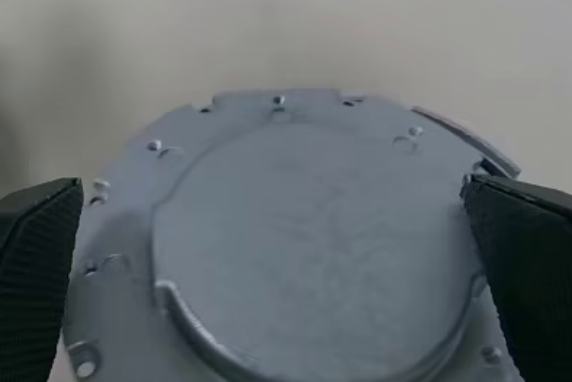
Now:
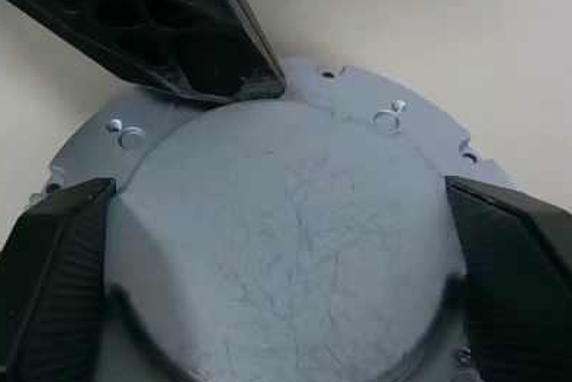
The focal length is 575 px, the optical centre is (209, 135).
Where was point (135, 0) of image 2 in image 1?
moved
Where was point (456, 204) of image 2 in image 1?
on the gripper
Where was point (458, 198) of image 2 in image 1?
on the gripper
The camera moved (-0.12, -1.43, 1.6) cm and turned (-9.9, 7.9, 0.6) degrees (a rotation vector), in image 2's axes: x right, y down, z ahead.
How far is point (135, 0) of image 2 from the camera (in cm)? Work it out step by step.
In image 1: it moved, so can't triangulate
Depth ≈ 9.8 cm
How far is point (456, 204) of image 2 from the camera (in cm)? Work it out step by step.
In image 1: it moves with the camera, so can't triangulate
Depth ≈ 9.3 cm
